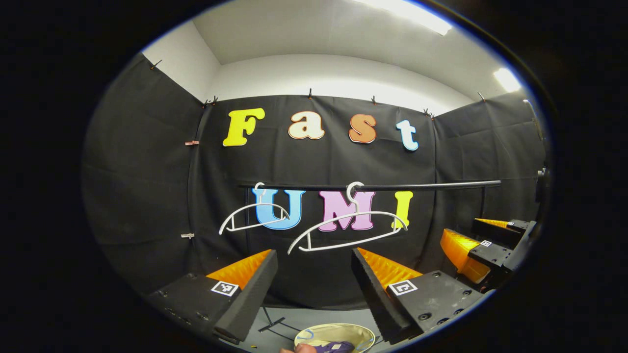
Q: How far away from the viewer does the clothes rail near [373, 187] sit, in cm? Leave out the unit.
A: 38.5
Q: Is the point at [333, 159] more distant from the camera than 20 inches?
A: yes
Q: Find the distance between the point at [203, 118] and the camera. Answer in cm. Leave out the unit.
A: 95.2
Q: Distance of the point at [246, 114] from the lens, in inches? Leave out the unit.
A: 39.1
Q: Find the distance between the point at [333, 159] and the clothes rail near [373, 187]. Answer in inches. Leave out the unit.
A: 24.7
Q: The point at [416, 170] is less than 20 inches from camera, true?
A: no
